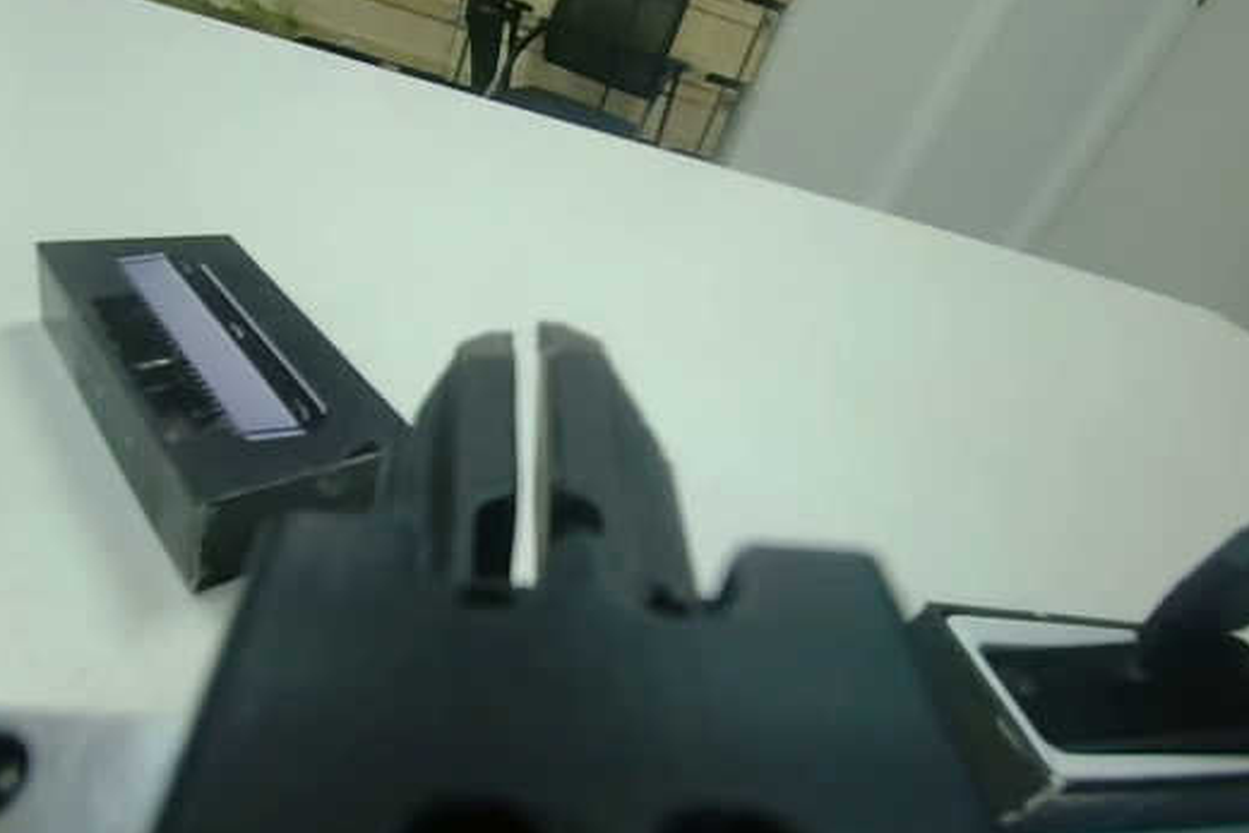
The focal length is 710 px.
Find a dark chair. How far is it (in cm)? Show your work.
Pixel: (616, 25)
Edges: (470, 2), (674, 57)
Size in pixels = √((674 - 470)² + (57 - 2)²) = 211 px
Physical size ≈ 67.9 cm
Distance = focal length × physical size / size in pixels = 710 × 67.9 / 211 = 228.5 cm
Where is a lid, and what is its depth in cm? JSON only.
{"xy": [210, 363], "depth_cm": 16.8}
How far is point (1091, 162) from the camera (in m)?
2.596
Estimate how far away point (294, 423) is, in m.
0.159
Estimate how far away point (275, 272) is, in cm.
26.4
